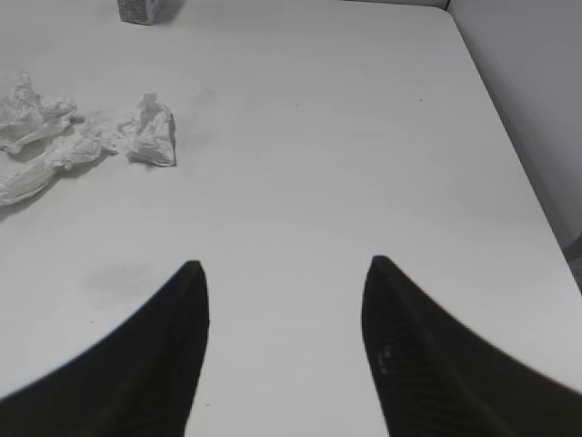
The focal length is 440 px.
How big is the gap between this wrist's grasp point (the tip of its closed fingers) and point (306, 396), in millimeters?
206

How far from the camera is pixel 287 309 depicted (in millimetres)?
335

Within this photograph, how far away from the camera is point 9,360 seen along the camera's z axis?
0.971 ft

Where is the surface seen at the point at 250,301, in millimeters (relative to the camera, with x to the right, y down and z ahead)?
(-32, 75, 337)

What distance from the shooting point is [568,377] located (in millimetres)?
324

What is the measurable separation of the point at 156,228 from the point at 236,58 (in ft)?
0.809

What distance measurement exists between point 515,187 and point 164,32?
1.403ft

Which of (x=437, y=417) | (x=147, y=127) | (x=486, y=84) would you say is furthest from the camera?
(x=486, y=84)

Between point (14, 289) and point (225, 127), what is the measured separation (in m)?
0.229

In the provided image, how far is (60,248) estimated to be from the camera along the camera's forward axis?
350 millimetres

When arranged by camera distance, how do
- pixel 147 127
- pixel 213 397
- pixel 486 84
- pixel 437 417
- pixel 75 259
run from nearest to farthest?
1. pixel 437 417
2. pixel 213 397
3. pixel 75 259
4. pixel 147 127
5. pixel 486 84

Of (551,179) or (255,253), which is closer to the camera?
(255,253)

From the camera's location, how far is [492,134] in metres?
0.480

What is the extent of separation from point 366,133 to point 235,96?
145 mm

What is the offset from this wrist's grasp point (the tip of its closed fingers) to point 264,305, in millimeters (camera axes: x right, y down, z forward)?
(-21, 52, 215)

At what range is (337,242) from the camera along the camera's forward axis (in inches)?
14.83

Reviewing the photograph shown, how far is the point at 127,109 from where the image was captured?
45.2cm

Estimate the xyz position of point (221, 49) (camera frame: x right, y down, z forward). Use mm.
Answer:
(-84, -180, 529)

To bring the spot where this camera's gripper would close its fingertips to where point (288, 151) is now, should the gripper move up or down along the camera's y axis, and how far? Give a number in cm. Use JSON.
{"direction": "up", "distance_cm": 7.5}

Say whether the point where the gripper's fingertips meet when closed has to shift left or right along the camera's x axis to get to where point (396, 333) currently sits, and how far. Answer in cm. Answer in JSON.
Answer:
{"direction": "right", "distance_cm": 2.3}

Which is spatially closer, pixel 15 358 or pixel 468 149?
pixel 15 358

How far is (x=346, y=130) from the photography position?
0.463m

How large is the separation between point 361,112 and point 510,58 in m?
0.199

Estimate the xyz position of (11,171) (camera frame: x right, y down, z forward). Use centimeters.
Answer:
(-24.5, -2.6, 39.2)

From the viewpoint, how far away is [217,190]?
0.399 metres

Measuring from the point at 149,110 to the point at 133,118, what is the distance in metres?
0.023
